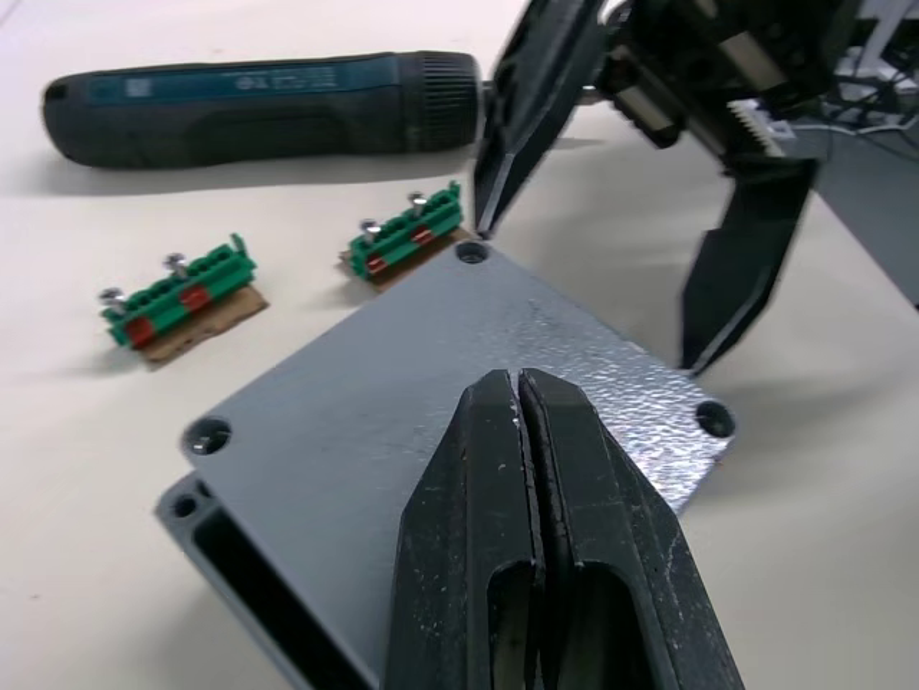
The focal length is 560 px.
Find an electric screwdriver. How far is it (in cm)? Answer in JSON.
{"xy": [177, 115], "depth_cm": 21.5}
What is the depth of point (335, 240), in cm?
21.2
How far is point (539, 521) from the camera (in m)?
0.065
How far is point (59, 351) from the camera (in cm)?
17.7
